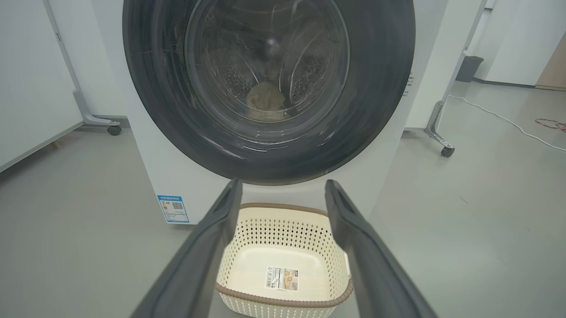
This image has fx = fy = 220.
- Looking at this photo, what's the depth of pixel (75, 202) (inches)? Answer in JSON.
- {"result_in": 29.5}
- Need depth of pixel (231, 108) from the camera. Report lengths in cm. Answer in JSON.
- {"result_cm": 47.2}
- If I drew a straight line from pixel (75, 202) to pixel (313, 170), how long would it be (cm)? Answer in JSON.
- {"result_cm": 87.2}
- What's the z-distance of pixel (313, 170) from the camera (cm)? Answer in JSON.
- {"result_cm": 46.5}
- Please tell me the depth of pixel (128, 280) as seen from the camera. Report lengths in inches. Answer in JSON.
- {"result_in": 20.9}
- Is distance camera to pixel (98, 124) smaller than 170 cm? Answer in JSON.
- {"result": true}
